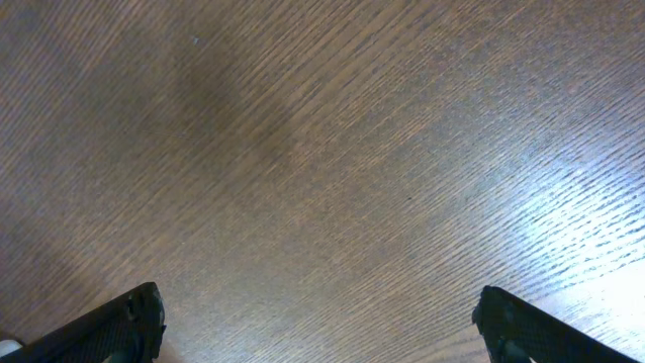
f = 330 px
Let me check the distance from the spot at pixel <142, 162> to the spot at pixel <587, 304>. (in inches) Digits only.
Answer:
10.6
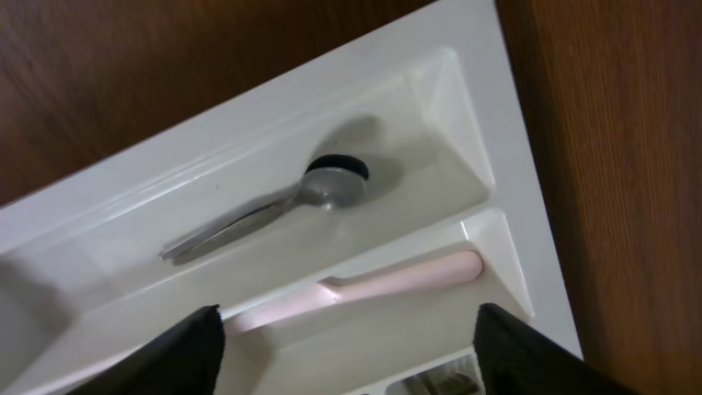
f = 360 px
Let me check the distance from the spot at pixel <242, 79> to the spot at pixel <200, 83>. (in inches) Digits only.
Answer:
0.9
